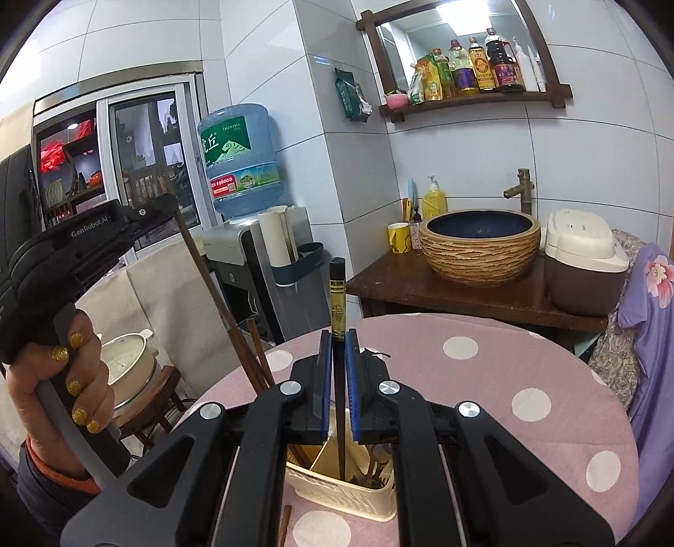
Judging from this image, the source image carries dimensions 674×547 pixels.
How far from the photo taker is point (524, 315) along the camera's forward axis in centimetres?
47.8

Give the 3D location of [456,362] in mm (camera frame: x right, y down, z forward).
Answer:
(213, 164, 411)

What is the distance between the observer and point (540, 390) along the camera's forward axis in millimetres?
285

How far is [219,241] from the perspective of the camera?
2.626ft

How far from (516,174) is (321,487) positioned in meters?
1.01

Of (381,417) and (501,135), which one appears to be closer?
(381,417)

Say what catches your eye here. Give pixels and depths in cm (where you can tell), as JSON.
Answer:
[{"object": "rice cooker", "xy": [585, 261]}, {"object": "black chopstick", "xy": [337, 303], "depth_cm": 10.7}, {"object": "cream utensil holder", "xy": [337, 492], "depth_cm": 16.4}, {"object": "loose brown chopstick", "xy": [285, 523]}, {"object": "woven basin", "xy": [480, 248], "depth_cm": 53.9}]

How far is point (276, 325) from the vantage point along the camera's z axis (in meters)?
0.86

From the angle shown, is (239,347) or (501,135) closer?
(239,347)

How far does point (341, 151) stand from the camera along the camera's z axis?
0.78 metres

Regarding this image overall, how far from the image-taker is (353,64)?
771mm

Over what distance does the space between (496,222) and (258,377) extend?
851 millimetres

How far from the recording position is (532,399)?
27.9 cm

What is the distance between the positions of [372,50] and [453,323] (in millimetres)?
1092

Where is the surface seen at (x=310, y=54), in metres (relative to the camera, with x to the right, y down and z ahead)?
(-0.091, -0.706, 0.618)

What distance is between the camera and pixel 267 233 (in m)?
0.72

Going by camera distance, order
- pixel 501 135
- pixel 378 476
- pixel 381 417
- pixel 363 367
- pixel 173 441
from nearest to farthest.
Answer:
1. pixel 173 441
2. pixel 381 417
3. pixel 363 367
4. pixel 378 476
5. pixel 501 135

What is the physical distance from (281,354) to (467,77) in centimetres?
100.6
